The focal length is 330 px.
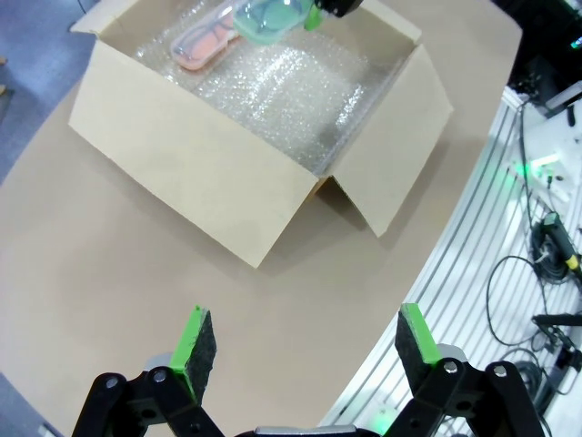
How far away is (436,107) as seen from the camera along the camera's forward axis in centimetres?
41.2

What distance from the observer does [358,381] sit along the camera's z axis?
1.746 ft

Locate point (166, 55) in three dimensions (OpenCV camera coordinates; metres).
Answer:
(-0.188, -0.254, 0.432)

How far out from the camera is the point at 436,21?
20.52 inches

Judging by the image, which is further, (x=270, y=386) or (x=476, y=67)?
(x=476, y=67)

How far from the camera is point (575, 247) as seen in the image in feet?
1.961

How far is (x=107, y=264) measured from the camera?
383mm

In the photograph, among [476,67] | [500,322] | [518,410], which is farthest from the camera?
[500,322]

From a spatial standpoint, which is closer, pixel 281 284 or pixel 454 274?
pixel 281 284

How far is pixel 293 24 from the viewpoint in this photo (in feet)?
0.949

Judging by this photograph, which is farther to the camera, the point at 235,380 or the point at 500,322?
the point at 500,322

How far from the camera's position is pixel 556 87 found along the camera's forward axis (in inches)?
66.13

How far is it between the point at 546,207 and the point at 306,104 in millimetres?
670

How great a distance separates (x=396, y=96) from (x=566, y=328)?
2.376ft

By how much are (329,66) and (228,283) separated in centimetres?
34.5

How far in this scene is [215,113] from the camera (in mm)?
329

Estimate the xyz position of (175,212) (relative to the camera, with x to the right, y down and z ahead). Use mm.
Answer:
(-148, -14, 405)

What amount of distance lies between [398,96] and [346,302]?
265 mm

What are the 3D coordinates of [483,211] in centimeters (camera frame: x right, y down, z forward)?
(41.3, -2.5, 62.5)

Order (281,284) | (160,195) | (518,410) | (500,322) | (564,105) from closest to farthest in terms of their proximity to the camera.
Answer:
1. (518,410)
2. (160,195)
3. (281,284)
4. (500,322)
5. (564,105)

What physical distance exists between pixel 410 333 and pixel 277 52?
45.7 centimetres

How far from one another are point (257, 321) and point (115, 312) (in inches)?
7.32

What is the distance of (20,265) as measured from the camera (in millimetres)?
362
